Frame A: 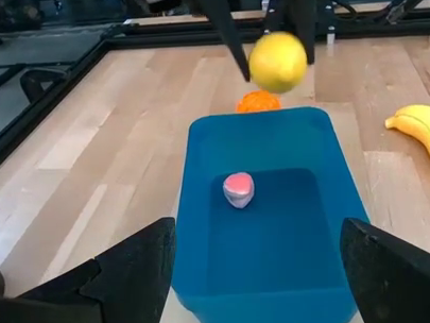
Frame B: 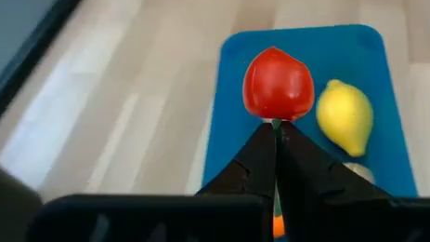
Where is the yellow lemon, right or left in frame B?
right
